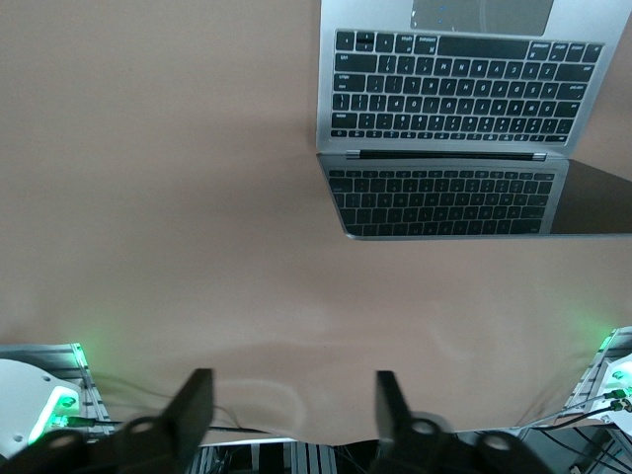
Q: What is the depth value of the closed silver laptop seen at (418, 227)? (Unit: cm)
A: No closed silver laptop in this image.
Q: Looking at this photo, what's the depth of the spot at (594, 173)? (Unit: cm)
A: 39.5cm.
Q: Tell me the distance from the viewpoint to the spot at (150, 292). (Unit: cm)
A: 48.7cm.
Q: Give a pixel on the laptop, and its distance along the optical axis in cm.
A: (454, 98), 39.5cm
